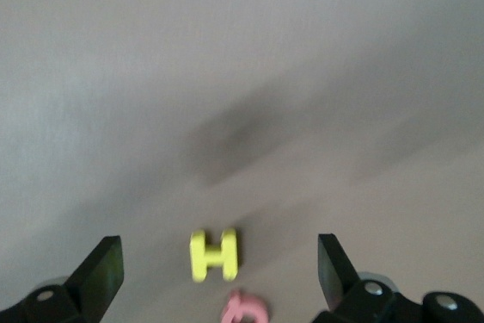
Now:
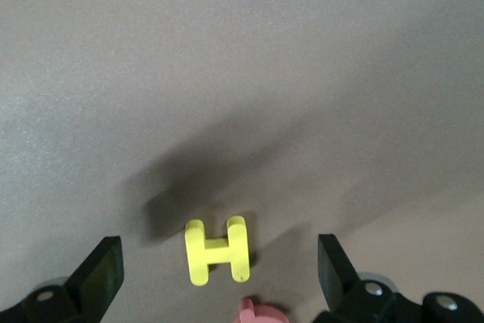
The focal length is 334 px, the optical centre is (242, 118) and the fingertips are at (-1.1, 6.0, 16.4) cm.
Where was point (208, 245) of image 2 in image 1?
[207, 248]
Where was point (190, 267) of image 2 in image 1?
[192, 264]
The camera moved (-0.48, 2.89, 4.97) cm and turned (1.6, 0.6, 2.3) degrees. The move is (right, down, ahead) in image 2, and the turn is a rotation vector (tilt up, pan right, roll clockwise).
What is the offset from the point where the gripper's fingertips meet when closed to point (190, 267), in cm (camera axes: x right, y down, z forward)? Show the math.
In image 1: (192, 264)
Lens distortion: small, but the shift is too small to rely on once the turn is undone
Depth by eye ≈ 15.8 cm
Right of the camera = (x − centre x) × depth / focal length = (190 − 242) × 15.8 / 334 = -2.5 cm
Down from the camera = (y − centre y) × depth / focal length = (267 − 118) × 15.8 / 334 = 7.0 cm
From the fingertips = (right, down, depth) − fingertips = (-2.5, 7.0, 15.8) − (-1.1, 6.0, 16.4) = (-1.4, 1.0, -0.6) cm
Between the fingers? maybe
